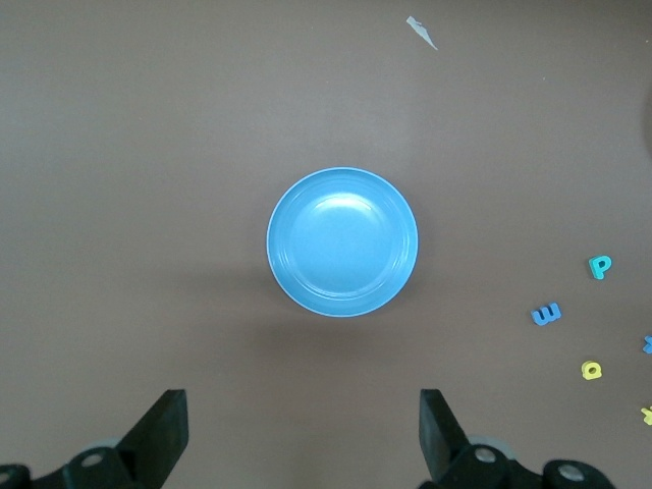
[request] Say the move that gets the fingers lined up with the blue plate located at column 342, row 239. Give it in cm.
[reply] right 2.8 centimeters / up 4.2 centimeters
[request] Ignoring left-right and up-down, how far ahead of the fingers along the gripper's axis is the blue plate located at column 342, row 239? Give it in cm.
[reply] 37.4 centimeters
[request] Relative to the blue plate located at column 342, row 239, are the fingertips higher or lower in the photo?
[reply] lower
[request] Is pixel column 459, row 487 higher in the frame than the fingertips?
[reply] no
